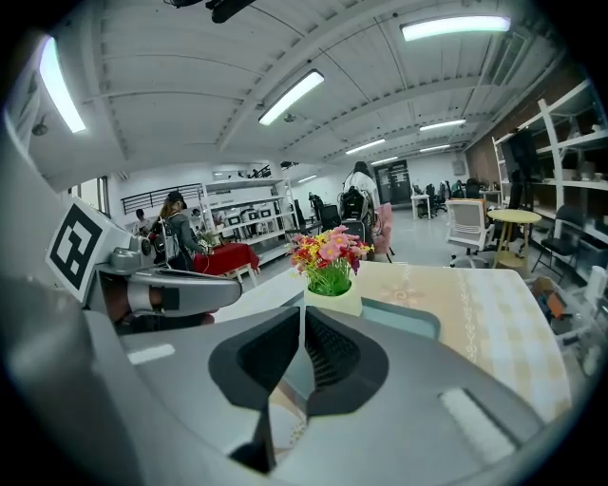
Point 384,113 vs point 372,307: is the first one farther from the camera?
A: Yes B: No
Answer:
A: Yes
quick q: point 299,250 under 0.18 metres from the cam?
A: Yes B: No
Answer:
B: No
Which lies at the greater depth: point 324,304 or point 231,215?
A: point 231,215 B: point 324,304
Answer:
A: point 231,215
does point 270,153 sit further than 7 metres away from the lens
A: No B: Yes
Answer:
A: No
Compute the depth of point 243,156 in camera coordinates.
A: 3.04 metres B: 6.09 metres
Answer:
A: 3.04 metres
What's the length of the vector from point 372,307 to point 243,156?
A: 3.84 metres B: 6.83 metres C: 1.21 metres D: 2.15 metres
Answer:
A: 3.84 metres
